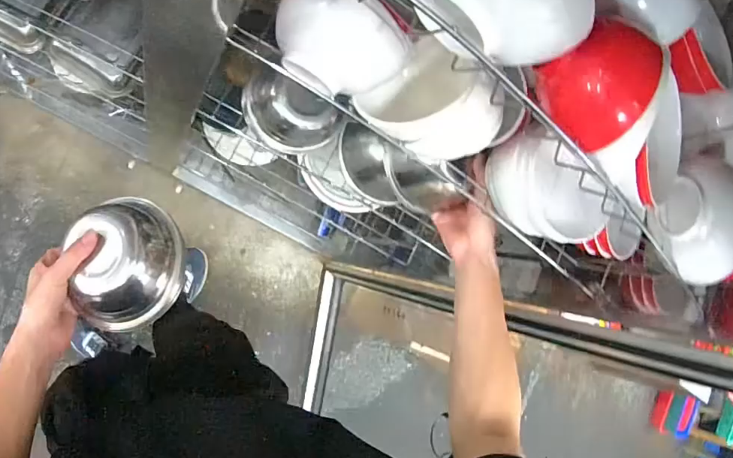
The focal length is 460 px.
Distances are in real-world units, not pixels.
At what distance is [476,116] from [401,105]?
9.9cm

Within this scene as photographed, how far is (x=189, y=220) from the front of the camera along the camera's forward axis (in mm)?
1418

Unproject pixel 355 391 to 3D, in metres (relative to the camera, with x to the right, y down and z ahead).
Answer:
(-0.032, 0.587, 1.604)

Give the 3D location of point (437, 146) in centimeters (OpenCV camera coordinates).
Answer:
(6.5, -7.4, 40.8)

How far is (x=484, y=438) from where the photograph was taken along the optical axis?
16.85 inches

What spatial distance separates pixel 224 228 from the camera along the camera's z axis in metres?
1.41

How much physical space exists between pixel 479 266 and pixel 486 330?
0.09 metres

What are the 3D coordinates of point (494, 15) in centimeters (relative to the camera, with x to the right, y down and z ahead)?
(7.2, -11.4, 22.4)

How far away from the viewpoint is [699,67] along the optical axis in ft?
0.94

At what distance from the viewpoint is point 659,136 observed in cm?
32.4

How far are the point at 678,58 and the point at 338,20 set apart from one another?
278 millimetres

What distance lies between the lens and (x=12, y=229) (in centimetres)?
108.1

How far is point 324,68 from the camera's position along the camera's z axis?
0.36 m

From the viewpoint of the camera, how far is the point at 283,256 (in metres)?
1.45

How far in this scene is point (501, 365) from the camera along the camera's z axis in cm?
48.6
